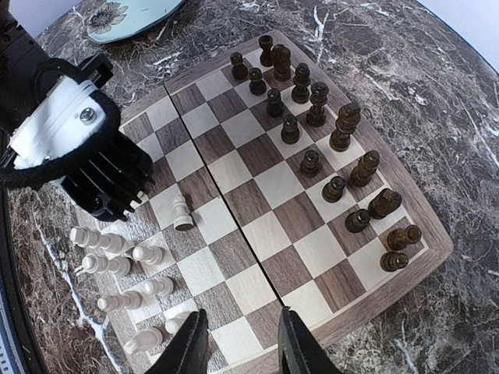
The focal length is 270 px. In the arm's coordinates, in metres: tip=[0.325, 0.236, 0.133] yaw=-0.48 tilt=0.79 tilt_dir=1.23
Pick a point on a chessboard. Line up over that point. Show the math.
Chessboard: at (267, 247)
Spot straight below the gripper: (262, 300)
Error right in the image ≈ 0.005 m
Error up in the image ≈ 0.041 m
Image right, in the arm's axes = (cos(yaw), sin(yaw)) = (cos(-0.48), sin(-0.48)) = (0.887, -0.462)
Image up, in the arm's axes = (-sin(yaw), cos(yaw)) = (0.462, 0.887)
Move = error right * image right + error up * image up = 0.005 * (0.887, -0.462) + 0.041 * (0.462, 0.887) = (0.023, 0.034) m
New position = tip + move = (0.325, 0.236) + (0.023, 0.034) = (0.348, 0.270) m
Distance to move = sqrt(0.023^2 + 0.034^2) = 0.041 m
Lined up already (within 0.02 m)? 0.041 >= 0.02, so no
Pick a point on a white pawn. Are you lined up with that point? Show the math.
White pawn: at (146, 339)
Spot straight below the gripper: (262, 300)
Error right in the image ≈ -0.083 m
Error up in the image ≈ -0.032 m
Image right, in the arm's axes = (cos(yaw), sin(yaw)) = (cos(-0.48), sin(-0.48)) = (0.887, -0.462)
Image up, in the arm's axes = (-sin(yaw), cos(yaw)) = (0.462, 0.887)
Move = error right * image right + error up * image up = -0.083 * (0.887, -0.462) + (-0.032) * (0.462, 0.887) = (-0.088, 0.010) m
New position = tip + move = (0.325, 0.236) + (-0.088, 0.010) = (0.237, 0.246) m
Distance to move = sqrt((-0.088)^2 + 0.010^2) = 0.089 m
Lined up (within 0.02 m)? 0.089 >= 0.02, so no
